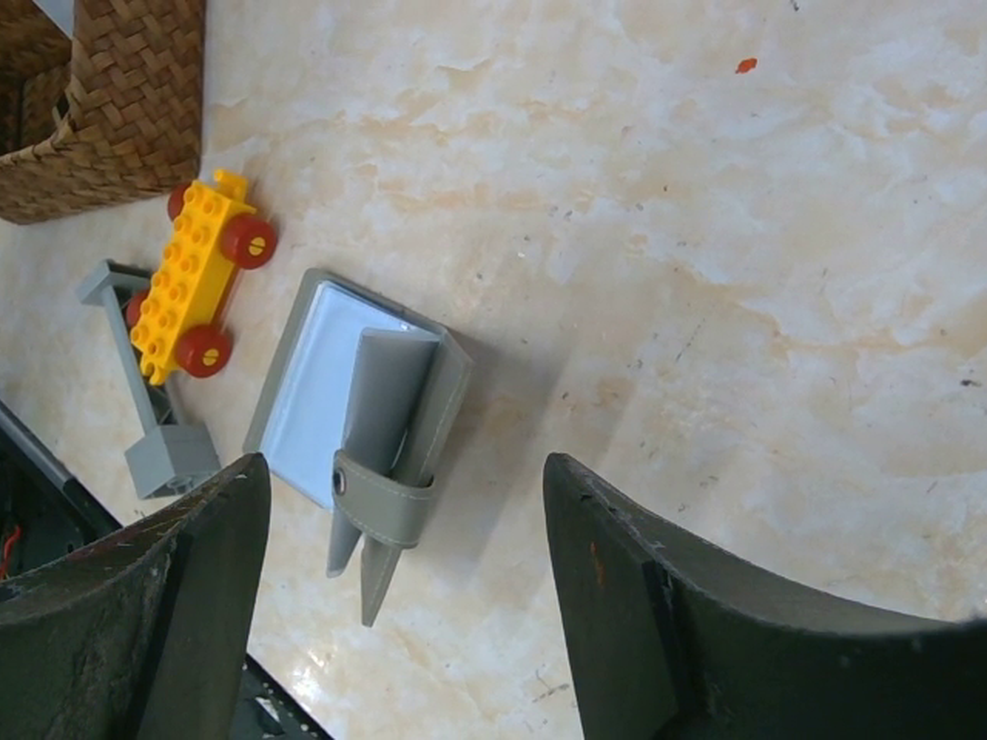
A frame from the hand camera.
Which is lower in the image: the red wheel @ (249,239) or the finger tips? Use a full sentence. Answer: In the image, the finger tips appear lower than the red wheel @ (249,239).
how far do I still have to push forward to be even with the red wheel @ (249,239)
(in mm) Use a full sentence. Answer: The forward offset of the red wheel @ (249,239) from the gripper's fingertips along the gripper's pointing direction is 188 mm.
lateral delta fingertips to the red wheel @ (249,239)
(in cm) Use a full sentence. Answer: For the fingers to line up with the red wheel @ (249,239), the hand should shift 8.4 cm to the left.
